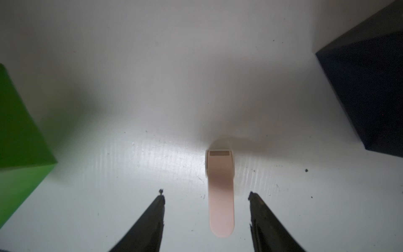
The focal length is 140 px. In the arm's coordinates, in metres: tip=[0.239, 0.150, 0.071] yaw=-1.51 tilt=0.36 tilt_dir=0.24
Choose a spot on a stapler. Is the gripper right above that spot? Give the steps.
Stapler: at (221, 196)
Going straight down, the gripper lands at: (207, 182)
Offset right in the picture ≈ 0.011 m
Offset up in the picture ≈ -0.010 m
Picture right, in the arm's axes = (cos(yaw), sin(yaw)) = (cos(-1.51), sin(-1.51)) = (0.061, -0.998)
Picture up, in the arm's axes = (-sin(yaw), cos(yaw)) = (0.998, 0.061)
Move = offset right · picture right + offset up · picture up = 0.011 · (0.061, -0.998) + (-0.010) · (0.998, 0.061) = (-0.009, -0.012) m
New position = tip + move = (0.239, 0.150) + (-0.009, -0.012) = (0.230, 0.138) m
Distance to move = √((-0.009)² + (-0.012)²) = 0.015 m
Lined up (within 0.02 m)? 0.015 < 0.02, so yes
